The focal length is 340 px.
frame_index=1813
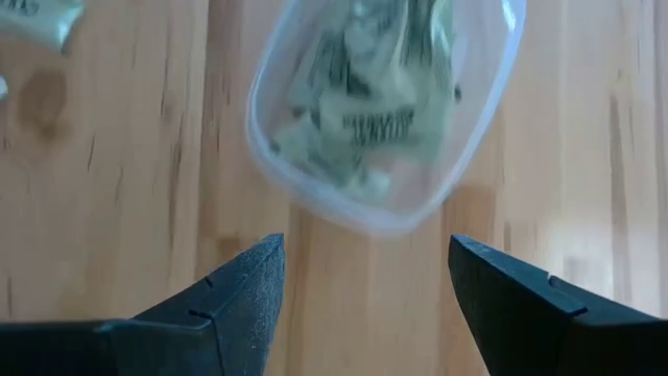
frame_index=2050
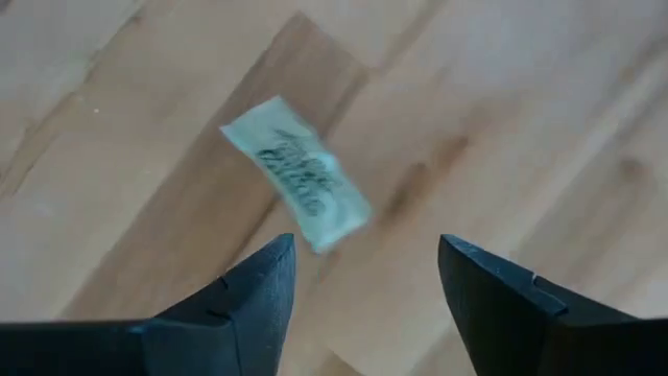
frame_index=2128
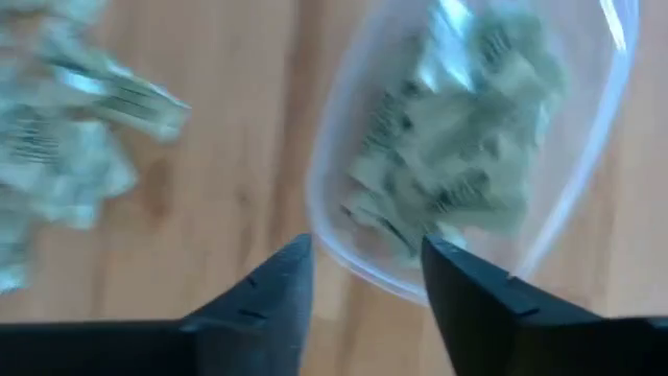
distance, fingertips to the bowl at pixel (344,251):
70 mm
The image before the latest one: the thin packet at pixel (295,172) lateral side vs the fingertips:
left
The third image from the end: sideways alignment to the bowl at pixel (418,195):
right 34 mm
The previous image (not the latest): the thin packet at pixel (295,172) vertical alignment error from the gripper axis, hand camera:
up 14 mm
